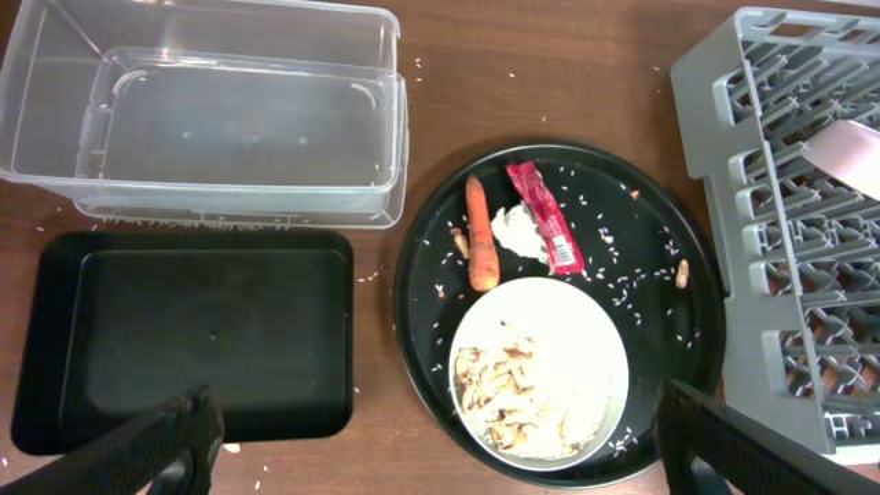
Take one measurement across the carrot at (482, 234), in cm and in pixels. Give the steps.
Physical size ≈ 11.7 cm
Edges: (480, 183), (485, 290)
Size in pixels = √((485 - 480)² + (290 - 183)²) = 107 px
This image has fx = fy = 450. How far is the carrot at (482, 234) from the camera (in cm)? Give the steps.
Distance = focal length · physical size / size in pixels = 450 · 11.7 / 107 = 49.2 cm
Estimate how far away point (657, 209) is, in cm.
52.5
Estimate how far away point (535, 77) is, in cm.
55.3
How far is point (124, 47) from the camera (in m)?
0.46
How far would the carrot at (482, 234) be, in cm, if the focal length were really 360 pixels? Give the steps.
Distance = focal length · physical size / size in pixels = 360 · 11.7 / 107 = 39.4 cm
